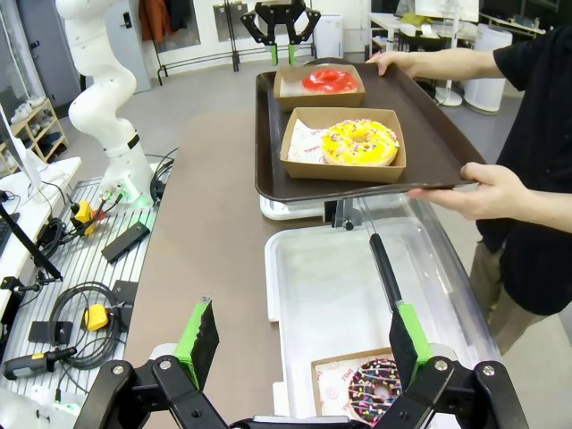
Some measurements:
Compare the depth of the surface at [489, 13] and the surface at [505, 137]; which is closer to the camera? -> The surface at [505, 137].
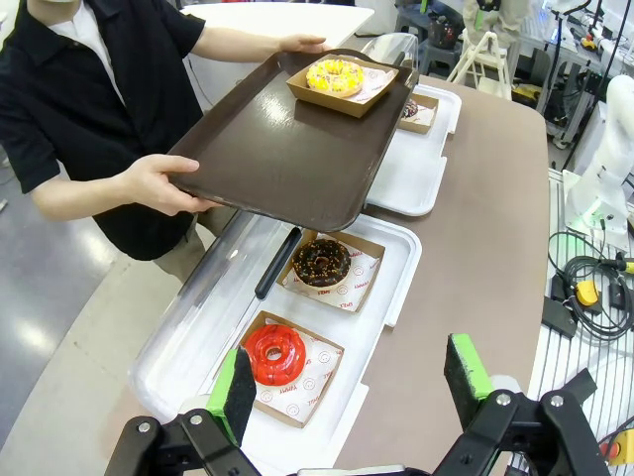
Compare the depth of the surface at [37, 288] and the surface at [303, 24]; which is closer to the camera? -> The surface at [303, 24].
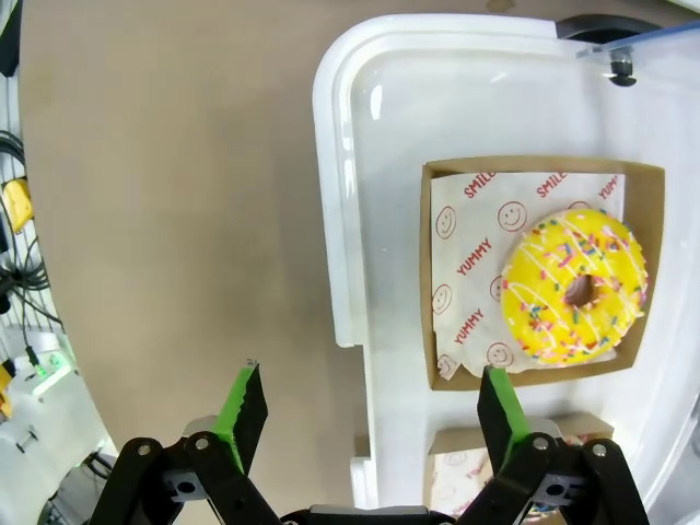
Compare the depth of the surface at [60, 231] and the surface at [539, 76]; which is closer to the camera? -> The surface at [539, 76].
